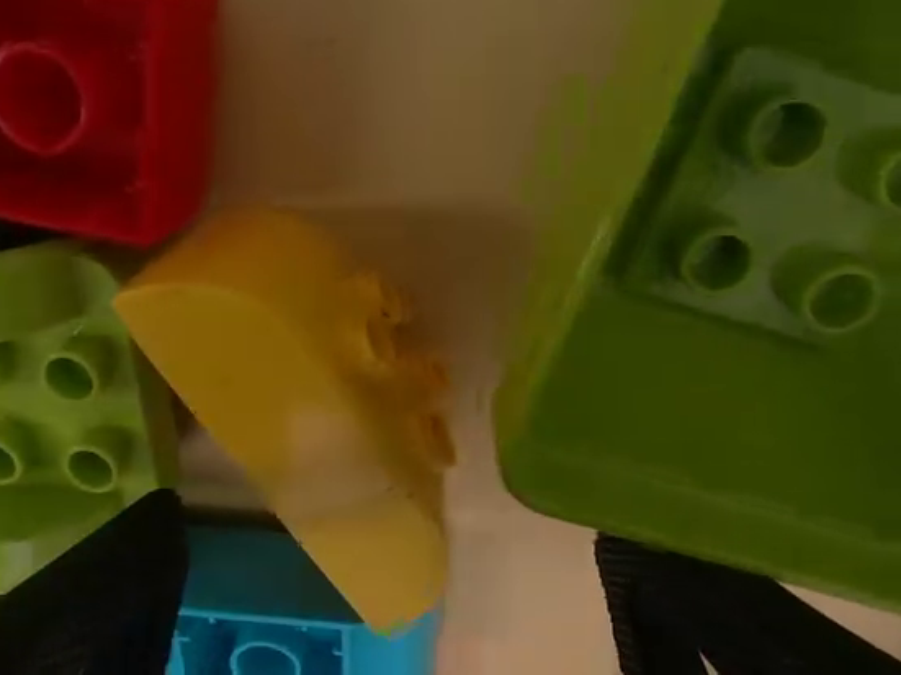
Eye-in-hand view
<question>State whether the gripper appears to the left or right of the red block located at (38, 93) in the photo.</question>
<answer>right</answer>
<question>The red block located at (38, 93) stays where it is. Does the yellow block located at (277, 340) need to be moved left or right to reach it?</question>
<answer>left</answer>
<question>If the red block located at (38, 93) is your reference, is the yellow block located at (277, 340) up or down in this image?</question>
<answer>down</answer>
